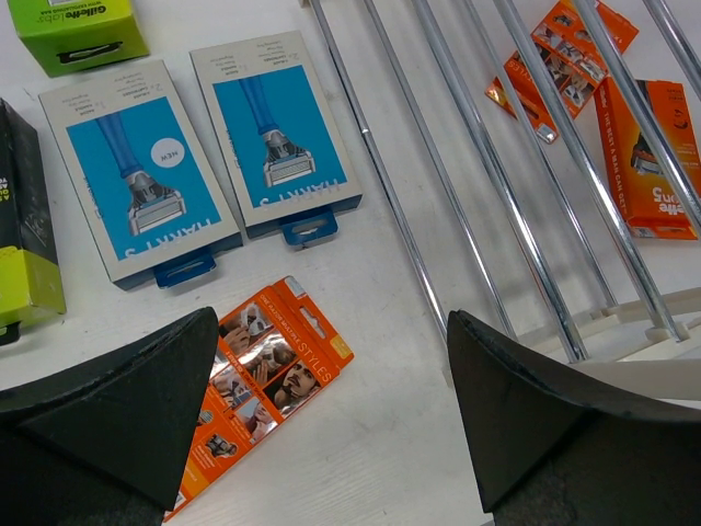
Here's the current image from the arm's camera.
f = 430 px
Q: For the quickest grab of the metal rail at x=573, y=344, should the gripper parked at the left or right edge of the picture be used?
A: right
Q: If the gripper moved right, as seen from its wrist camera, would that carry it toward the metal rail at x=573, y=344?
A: yes
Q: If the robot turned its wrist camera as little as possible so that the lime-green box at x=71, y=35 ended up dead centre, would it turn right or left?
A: left
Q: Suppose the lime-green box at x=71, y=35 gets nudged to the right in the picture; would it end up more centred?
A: yes
